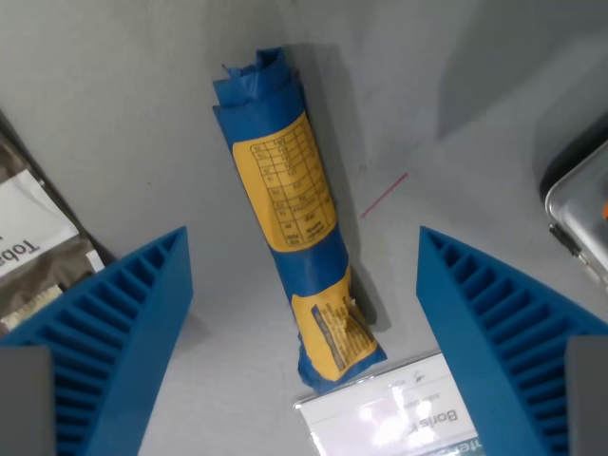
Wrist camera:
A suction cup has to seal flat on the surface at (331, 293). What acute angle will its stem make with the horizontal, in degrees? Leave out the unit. 72
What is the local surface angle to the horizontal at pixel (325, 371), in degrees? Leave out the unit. 16
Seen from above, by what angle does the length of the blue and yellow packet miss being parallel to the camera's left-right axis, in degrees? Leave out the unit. 72
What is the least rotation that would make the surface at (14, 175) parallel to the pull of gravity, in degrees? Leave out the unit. 85
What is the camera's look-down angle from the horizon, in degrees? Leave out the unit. 66
